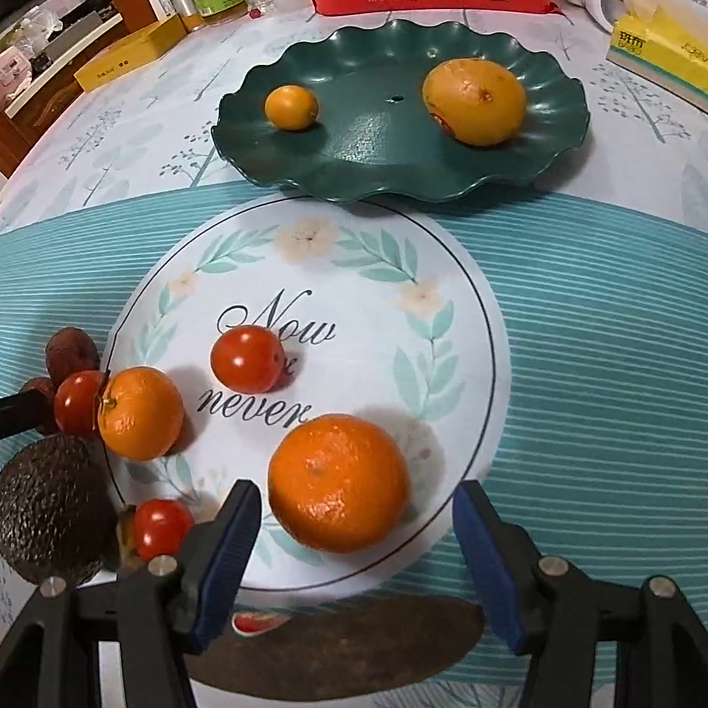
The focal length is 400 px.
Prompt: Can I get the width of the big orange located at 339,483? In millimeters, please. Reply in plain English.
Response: About 43 millimeters, judging by the image.

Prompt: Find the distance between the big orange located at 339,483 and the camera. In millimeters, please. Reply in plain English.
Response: 110 millimeters, roughly.

